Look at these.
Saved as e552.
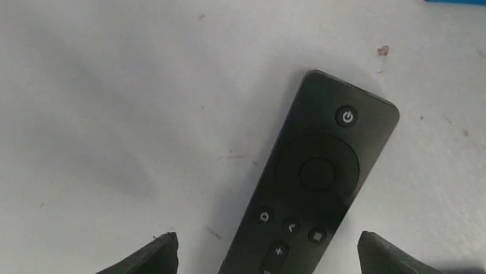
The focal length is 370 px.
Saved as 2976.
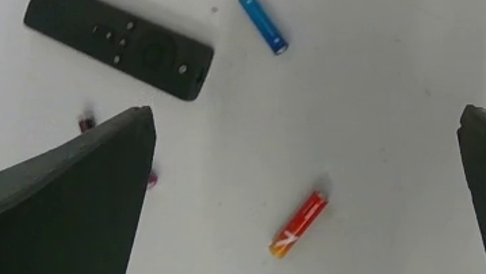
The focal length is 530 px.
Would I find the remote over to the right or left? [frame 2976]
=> Left
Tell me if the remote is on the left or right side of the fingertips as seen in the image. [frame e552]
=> Right
